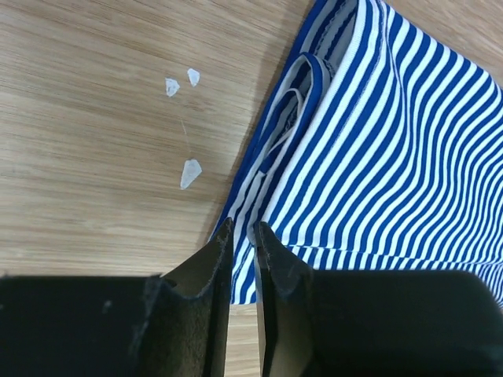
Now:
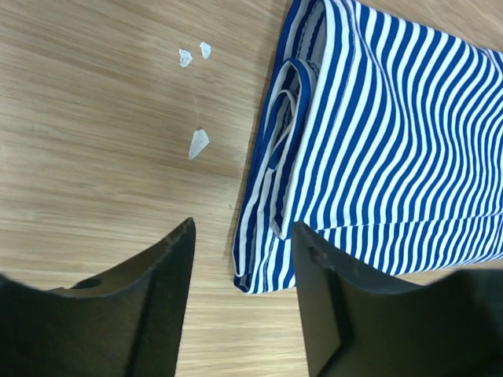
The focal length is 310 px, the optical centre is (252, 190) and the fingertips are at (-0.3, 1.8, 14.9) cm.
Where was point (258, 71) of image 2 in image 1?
[253, 95]
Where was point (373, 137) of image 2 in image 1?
[378, 157]
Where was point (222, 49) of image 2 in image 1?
[212, 75]
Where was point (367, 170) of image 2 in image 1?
[364, 192]
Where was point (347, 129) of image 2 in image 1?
[353, 143]
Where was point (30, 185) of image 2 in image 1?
[15, 225]
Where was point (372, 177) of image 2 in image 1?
[368, 201]
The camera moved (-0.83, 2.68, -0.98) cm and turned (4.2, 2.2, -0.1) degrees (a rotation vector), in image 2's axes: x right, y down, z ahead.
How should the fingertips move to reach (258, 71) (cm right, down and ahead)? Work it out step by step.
In image 1: (253, 95)
Lens distortion: small
With the camera's turn undone = (253, 95) rotated by (-4.2, -2.2, 0.1) degrees = (241, 119)
Disparity in y = 119 - 71 = 48 px
Pixels from centre = 119 - 190 = -71 px
Depth = (focal length * move down - pixels from centre * move ahead) / disparity = (310 * 2.68 - (-71) * (-0.98)) / 48 = (830.8 - 69.58) / 48 = 761.22 / 48 = 15.9 cm
Right of the camera = (x - centre x) * depth / focal length = (258 - 252) * 15.9 / 310 = 0.3 cm
Down from the camera = (y - centre y) * depth / focal length = (71 - 190) * 15.9 / 310 = -6.1 cm
Offset = (right, down, depth) - fingertips = (0.3, -6.1, 15.9) - (-0.3, 1.8, 14.9) = (0.6, -7.9, 1.0) cm
Would closing now pinch that exact spot? no
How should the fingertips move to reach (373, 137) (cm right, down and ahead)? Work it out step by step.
In image 1: (378, 157)
Lens distortion: small
With the camera's turn undone = (378, 157) rotated by (-4.2, -2.2, 0.1) degrees = (364, 180)
Disparity in y = 180 - 137 = 43 px
Pixels from centre = 180 - 190 = -10 px
Depth = (focal length * move down - pixels from centre * move ahead) / disparity = (310 * 2.68 - (-10) * (-0.98)) / 43 = (830.8 - 9.8) / 43 = 821 / 43 = 19.1 cm
Right of the camera = (x - centre x) * depth / focal length = (373 - 252) * 19.1 / 310 = 7.5 cm
Down from the camera = (y - centre y) * depth / focal length = (137 - 190) * 19.1 / 310 = -3.3 cm
Offset = (right, down, depth) - fingertips = (7.5, -3.3, 19.1) - (-0.3, 1.8, 14.9) = (7.8, -5.1, 4.2) cm
Would closing now pinch that exact spot? no
